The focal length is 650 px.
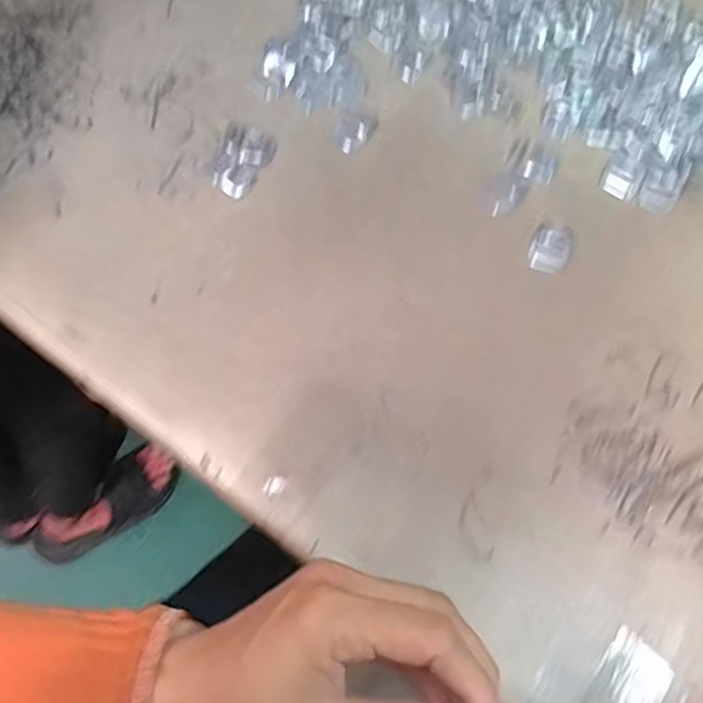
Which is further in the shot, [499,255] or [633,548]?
[499,255]

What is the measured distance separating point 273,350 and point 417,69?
0.29 m

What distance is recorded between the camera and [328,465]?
0.40 metres

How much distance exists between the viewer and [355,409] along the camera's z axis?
41.7 centimetres

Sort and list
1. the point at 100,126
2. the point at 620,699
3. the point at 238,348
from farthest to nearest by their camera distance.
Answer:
the point at 100,126, the point at 238,348, the point at 620,699

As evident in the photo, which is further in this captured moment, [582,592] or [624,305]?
[624,305]

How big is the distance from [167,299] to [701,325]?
37.0cm

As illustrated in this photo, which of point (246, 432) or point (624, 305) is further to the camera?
point (624, 305)

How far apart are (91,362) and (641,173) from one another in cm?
43.3

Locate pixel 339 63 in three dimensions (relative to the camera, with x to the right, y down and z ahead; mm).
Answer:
(-10, -244, 547)

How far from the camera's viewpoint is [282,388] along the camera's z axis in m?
0.42

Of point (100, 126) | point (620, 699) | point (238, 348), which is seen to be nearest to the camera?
point (620, 699)

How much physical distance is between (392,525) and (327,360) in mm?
115

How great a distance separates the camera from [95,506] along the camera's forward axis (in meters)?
1.09

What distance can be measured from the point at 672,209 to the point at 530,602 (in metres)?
0.32

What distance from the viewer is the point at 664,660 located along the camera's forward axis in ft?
1.21

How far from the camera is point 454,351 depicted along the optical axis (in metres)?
0.43

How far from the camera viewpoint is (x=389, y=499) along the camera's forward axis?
392 mm

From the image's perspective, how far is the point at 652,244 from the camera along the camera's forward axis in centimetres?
47.4

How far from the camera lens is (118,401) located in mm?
414

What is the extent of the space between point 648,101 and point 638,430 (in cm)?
28.3

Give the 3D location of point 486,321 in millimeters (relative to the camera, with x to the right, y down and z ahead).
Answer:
(93, -21, 445)

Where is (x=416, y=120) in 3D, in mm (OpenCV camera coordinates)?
(53, -188, 525)
